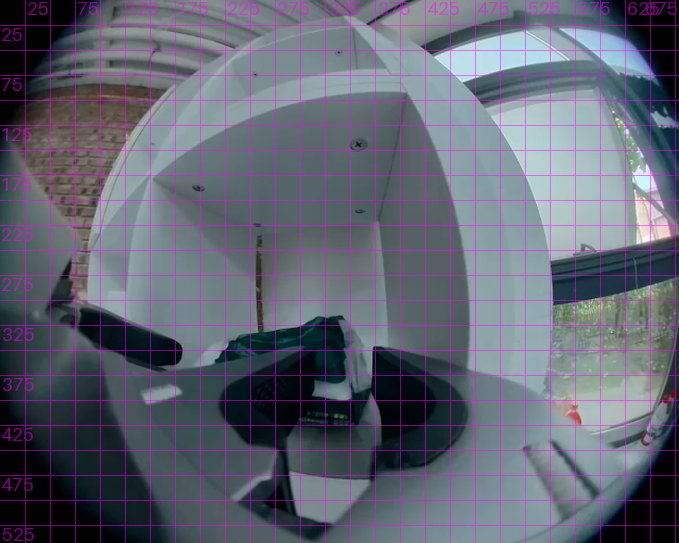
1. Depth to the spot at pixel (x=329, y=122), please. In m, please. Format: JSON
{"result_m": 0.096}
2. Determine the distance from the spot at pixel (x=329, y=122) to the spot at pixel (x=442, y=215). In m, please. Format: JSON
{"result_m": 0.106}
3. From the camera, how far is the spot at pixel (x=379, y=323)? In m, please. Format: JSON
{"result_m": 0.305}
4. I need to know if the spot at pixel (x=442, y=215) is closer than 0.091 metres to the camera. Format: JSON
{"result": true}
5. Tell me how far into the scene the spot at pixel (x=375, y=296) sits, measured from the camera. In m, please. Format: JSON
{"result_m": 0.309}
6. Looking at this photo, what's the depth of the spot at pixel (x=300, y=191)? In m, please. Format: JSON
{"result_m": 0.185}
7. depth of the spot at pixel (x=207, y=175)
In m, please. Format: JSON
{"result_m": 0.126}
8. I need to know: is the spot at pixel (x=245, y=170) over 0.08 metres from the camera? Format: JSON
{"result": true}
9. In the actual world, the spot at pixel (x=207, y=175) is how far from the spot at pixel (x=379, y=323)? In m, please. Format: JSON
{"result_m": 0.351}
